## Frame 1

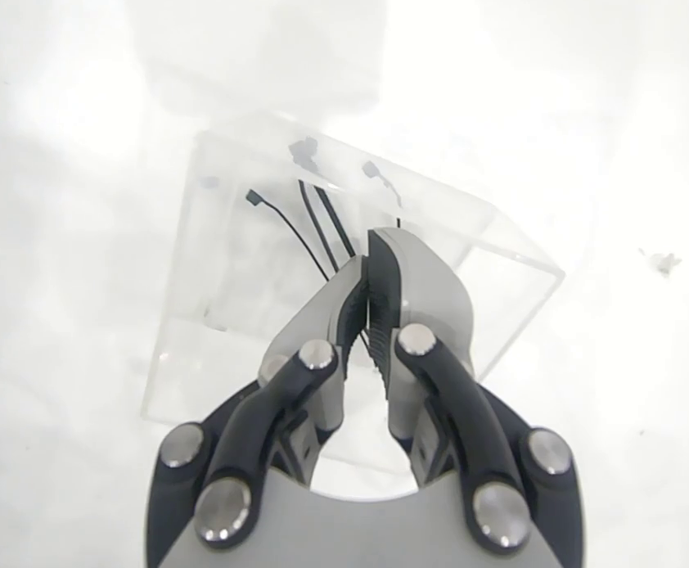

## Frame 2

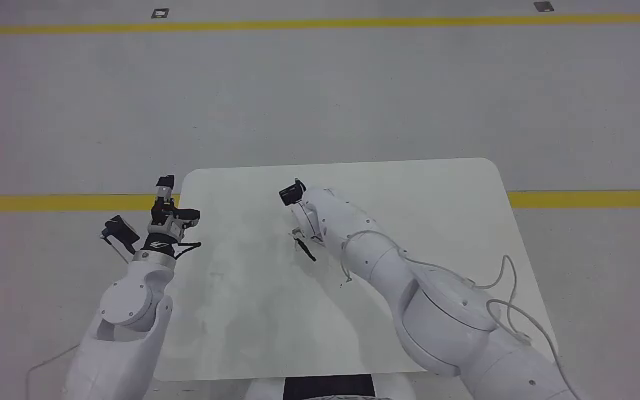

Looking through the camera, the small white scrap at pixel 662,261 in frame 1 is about 13.3 cm away.
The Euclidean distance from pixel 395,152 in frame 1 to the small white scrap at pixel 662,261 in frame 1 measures 11.3 cm.
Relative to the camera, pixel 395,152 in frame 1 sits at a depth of 11.4 cm.
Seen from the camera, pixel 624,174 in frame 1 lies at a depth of 11.5 cm.
